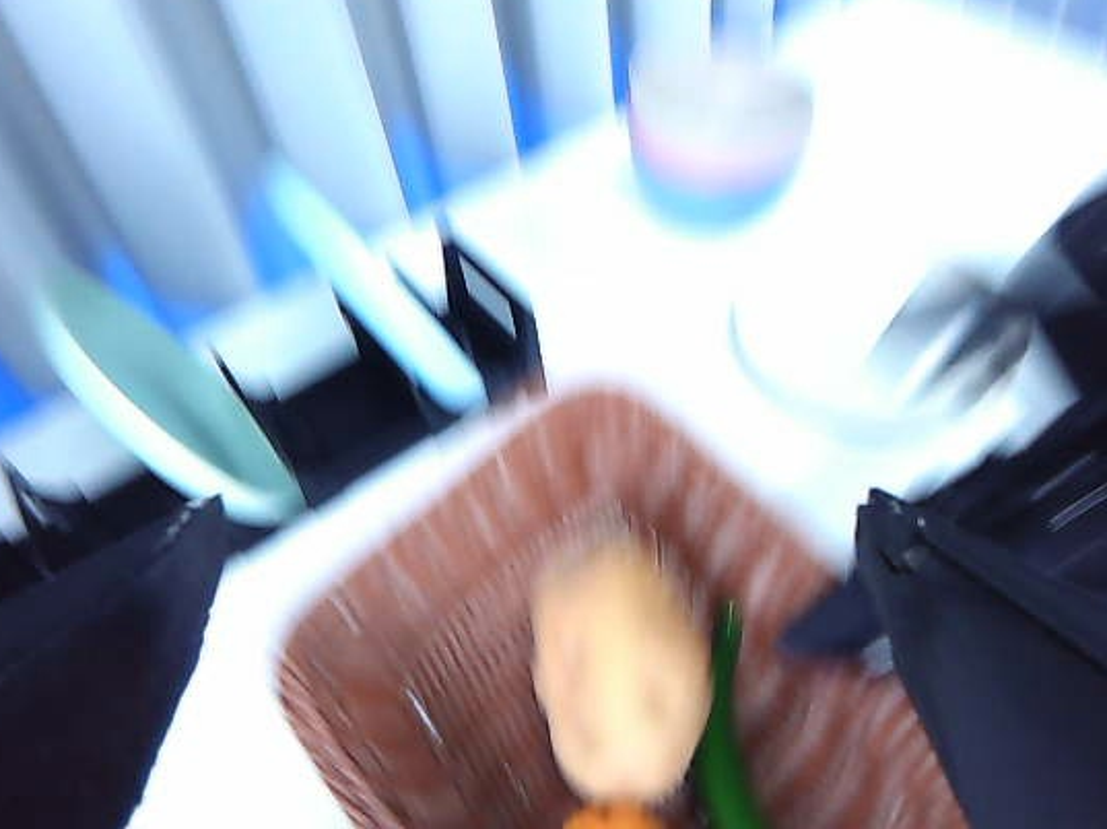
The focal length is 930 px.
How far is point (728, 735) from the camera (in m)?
0.411
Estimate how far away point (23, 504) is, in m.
0.587
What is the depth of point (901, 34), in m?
1.017
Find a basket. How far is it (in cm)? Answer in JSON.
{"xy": [409, 695], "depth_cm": 46.1}
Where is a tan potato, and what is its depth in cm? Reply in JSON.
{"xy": [623, 689], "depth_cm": 36.0}
